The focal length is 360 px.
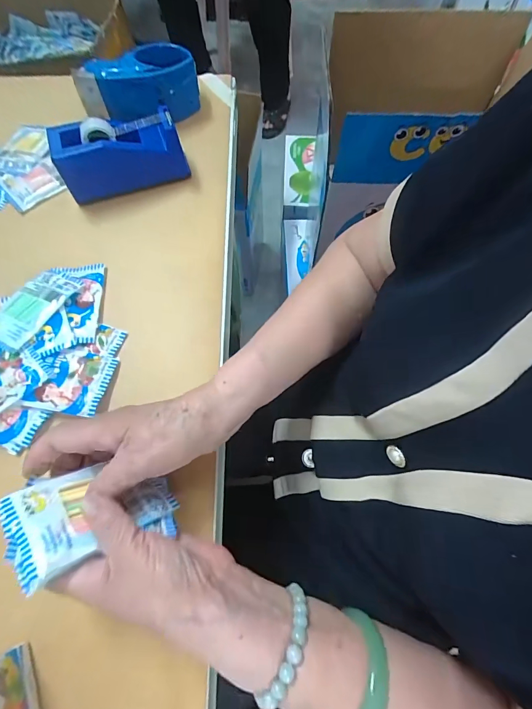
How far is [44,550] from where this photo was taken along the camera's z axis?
224 mm

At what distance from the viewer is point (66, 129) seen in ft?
1.370

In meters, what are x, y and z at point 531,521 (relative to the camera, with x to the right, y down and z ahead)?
(0.132, 0.083, 0.178)

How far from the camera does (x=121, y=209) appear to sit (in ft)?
1.513

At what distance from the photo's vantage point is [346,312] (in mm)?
339

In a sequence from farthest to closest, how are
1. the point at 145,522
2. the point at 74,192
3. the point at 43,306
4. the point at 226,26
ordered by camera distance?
the point at 226,26, the point at 74,192, the point at 43,306, the point at 145,522

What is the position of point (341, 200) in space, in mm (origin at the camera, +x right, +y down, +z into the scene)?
(122, -250, 579)

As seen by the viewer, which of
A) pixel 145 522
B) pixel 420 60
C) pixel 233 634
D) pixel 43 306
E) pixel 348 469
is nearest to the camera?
pixel 233 634

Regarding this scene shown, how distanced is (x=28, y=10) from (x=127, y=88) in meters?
1.144

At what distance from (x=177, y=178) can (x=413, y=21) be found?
44.1 cm

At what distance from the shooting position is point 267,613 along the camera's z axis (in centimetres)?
22.8

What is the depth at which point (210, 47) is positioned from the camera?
1596 mm

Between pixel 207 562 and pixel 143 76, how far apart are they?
1.824 ft

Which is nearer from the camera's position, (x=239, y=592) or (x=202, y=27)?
(x=239, y=592)

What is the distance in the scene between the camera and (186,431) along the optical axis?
250 mm

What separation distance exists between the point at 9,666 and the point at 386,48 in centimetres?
86.4

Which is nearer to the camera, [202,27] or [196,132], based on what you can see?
[196,132]

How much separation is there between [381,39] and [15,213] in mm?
599

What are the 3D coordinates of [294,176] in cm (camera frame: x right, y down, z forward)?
(8.2, -52.3, 105.3)

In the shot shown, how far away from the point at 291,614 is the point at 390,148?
1.767 feet

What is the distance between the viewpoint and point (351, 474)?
0.308 metres

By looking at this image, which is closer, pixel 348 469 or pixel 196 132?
pixel 348 469

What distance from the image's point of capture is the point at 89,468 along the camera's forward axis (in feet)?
0.927
